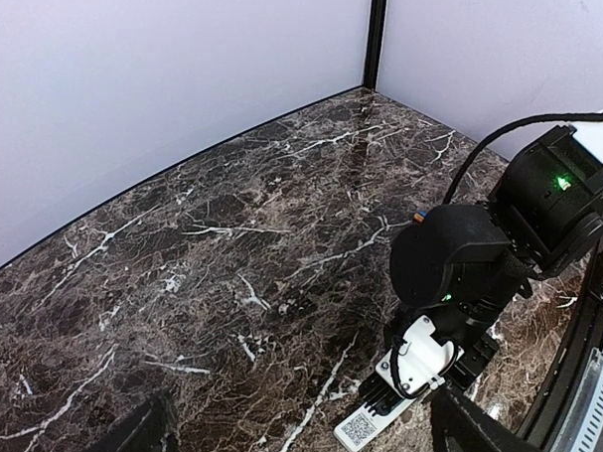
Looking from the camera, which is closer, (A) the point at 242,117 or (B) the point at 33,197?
(B) the point at 33,197

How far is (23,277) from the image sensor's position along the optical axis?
1.428ft

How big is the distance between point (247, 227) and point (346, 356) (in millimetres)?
245

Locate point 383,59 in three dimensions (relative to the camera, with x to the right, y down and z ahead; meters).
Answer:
(0.241, -0.486, 0.894)

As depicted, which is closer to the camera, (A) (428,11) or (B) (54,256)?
(B) (54,256)

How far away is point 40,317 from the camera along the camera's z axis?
0.390 meters

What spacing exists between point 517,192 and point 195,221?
1.489 feet

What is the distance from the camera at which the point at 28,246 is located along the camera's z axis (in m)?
0.500

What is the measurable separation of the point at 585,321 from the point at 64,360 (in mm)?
765

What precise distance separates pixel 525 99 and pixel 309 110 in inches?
20.49

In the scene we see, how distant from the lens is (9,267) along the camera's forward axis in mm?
447

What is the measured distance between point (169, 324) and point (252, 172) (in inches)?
12.54

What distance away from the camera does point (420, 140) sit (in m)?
0.710

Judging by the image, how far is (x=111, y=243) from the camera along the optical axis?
0.492 meters

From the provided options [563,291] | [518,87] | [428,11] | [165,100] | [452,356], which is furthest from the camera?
[428,11]

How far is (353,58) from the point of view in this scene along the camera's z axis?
2.829ft

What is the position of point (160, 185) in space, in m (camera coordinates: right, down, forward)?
(-0.261, -0.076, 0.592)

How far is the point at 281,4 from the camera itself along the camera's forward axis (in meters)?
0.617

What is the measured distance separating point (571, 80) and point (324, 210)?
612mm

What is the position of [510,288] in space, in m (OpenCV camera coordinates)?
(0.165, 0.049, 0.232)

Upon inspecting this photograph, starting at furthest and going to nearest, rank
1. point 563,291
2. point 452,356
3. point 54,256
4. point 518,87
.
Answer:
point 518,87 > point 54,256 > point 563,291 > point 452,356

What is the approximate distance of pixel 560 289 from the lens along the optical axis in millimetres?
436

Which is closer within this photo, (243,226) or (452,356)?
(452,356)
